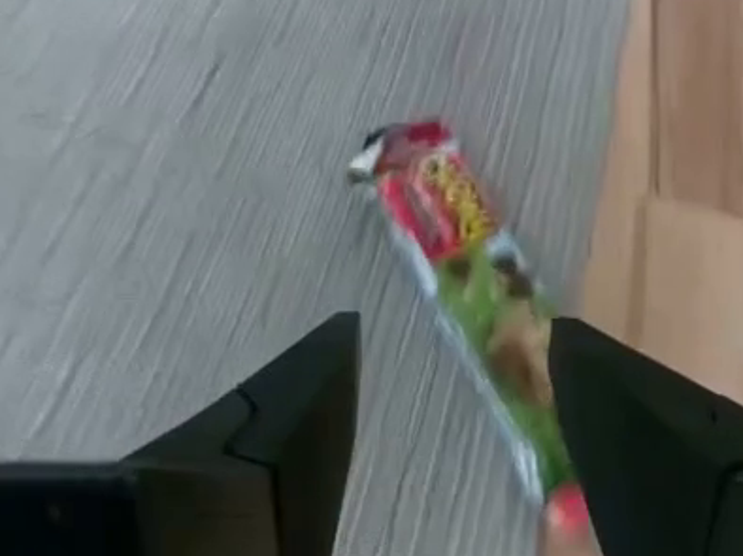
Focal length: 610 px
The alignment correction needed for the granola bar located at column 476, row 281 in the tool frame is 1.0 cm to the right and 2.4 cm down.
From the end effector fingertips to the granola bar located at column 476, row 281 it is 8.8 cm.
